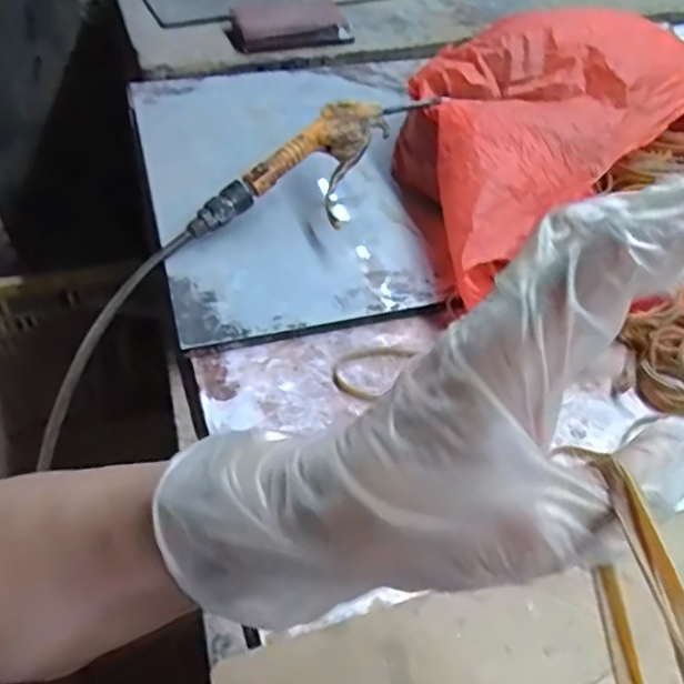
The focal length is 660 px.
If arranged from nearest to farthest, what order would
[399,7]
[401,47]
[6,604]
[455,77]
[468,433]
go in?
[468,433]
[6,604]
[455,77]
[401,47]
[399,7]

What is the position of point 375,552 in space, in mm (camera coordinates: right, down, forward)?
(9, 55, 171)

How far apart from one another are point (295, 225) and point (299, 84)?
282mm

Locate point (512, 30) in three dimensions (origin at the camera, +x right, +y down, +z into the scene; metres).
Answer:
(0.155, -0.283, 0.599)

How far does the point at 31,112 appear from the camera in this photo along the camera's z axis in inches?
43.33

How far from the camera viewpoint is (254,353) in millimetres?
482

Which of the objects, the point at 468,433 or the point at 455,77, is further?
the point at 455,77

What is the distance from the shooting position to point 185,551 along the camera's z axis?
0.200m

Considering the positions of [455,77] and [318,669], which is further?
[455,77]

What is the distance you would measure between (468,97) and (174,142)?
30.2 centimetres

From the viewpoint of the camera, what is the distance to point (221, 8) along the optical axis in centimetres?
84.7

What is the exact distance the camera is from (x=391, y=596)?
1.185 ft

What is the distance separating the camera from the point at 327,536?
17.8cm

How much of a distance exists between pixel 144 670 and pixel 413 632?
561 millimetres

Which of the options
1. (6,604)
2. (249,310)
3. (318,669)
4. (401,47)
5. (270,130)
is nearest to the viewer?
(6,604)

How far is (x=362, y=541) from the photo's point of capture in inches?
6.78

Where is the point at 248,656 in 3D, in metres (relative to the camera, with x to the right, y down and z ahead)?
(-0.048, 0.161, 0.336)

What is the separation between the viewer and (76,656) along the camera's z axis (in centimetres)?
25.8

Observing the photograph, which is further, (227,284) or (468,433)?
(227,284)

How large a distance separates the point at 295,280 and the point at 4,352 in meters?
0.822

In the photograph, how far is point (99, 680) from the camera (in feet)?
2.499

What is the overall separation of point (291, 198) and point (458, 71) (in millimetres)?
184

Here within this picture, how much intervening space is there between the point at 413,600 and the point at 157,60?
67.5 centimetres
